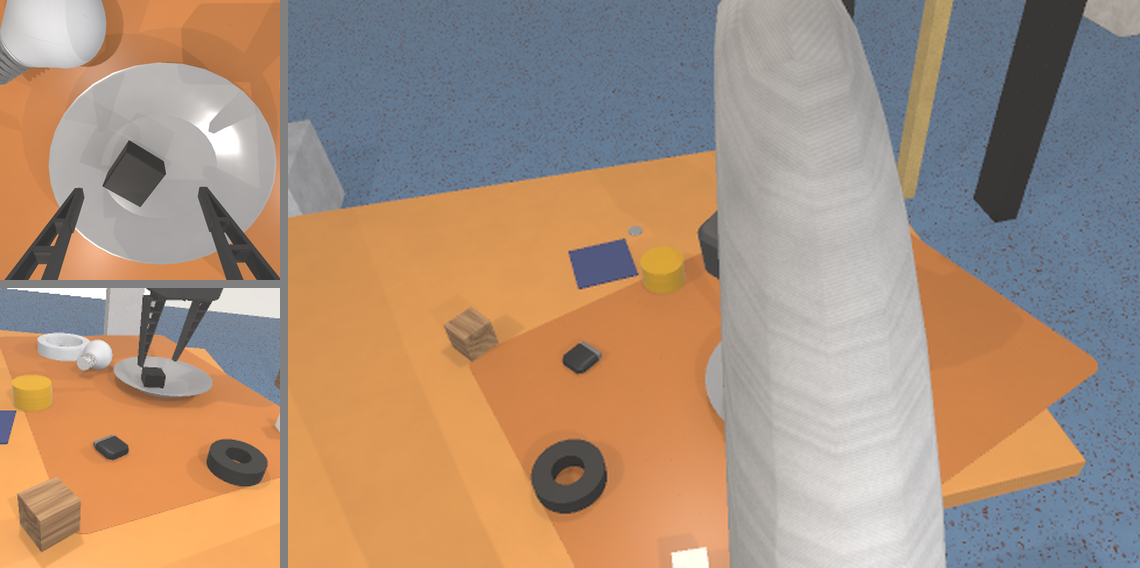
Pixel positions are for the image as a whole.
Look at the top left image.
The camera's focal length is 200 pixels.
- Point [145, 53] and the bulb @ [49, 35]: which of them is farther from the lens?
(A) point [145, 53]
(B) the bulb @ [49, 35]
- (A)
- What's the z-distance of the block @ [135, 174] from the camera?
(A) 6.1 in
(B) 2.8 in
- (A)
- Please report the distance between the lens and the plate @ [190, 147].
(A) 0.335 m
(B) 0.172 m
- (B)
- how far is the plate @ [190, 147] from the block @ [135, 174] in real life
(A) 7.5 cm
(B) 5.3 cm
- (B)
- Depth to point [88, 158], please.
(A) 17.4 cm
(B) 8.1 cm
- (A)
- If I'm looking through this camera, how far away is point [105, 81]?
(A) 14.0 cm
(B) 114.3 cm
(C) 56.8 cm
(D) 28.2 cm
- (A)
